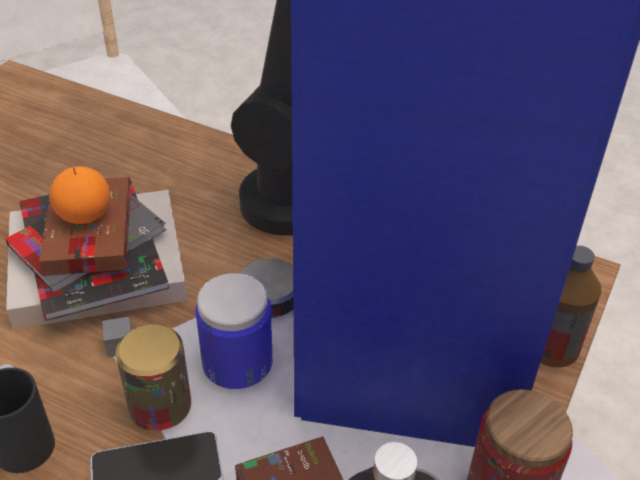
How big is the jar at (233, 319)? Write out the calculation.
True span ≈ 14.0 cm
Opposite edges: (231, 273), (237, 388)
Span in pixels = √((237 − 231)² + (388 − 273)²) = 115 px
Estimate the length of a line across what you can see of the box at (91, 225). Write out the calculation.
True span ≈ 10.8 cm
Opposite edges: (44, 229), (128, 223)
Span in pixels = √((128 − 44)² + (229 − 223)²) = 84 px
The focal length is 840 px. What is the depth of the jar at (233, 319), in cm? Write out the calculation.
Depth = focal length × true span ÷ span in pixels = 840 × 14.0 ÷ 115 = 102.3 cm
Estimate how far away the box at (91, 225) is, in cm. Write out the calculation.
Depth = focal length × true span ÷ span in pixels = 840 × 10.8 ÷ 84 = 108.0 cm
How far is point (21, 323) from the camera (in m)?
1.08
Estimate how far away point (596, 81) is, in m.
0.63
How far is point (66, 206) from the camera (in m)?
1.06
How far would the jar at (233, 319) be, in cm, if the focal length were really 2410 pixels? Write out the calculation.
Depth = focal length × true span ÷ span in pixels = 2410 × 14.0 ÷ 115 = 293.4 cm
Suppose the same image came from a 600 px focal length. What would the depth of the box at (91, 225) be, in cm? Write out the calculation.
Depth = focal length × true span ÷ span in pixels = 600 × 10.8 ÷ 84 = 77.1 cm
